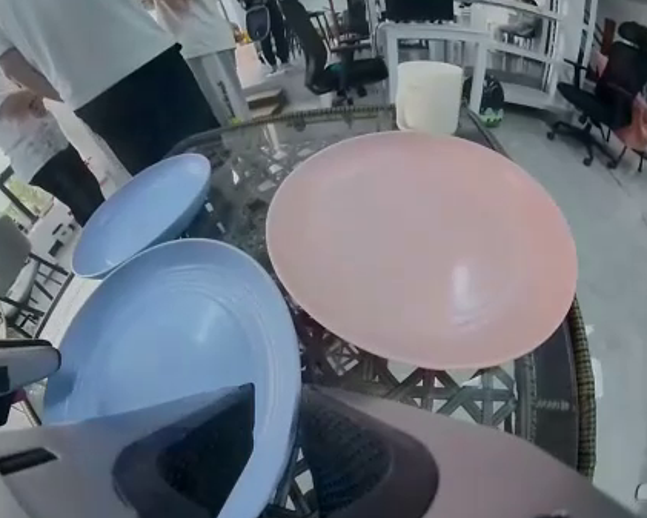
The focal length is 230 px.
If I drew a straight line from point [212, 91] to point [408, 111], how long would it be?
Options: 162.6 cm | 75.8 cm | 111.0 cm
111.0 cm
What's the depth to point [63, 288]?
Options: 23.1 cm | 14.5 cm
23.1 cm
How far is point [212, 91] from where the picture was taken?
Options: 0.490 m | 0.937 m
0.937 m
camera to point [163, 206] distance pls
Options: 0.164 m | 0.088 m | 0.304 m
0.304 m
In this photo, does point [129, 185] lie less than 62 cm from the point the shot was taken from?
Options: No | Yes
Yes
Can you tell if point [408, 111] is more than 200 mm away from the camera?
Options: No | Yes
Yes
